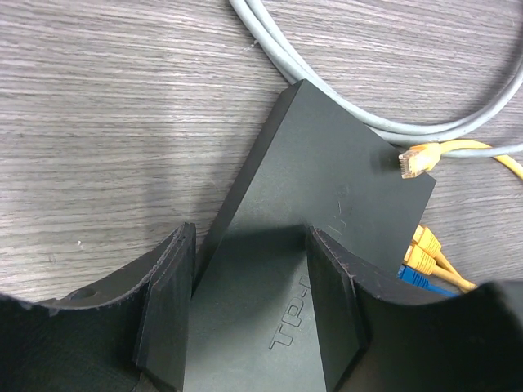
how long is the yellow plug at x=417, y=161 actually, not in the image
Roughly is fine. Answer in a sentence.
I'd put the yellow plug at x=417, y=161 at 2 cm.
How far from the camera would you say the yellow plug at x=417, y=161 is? Roughly is fine. Tell me briefly.
Roughly 16 cm.
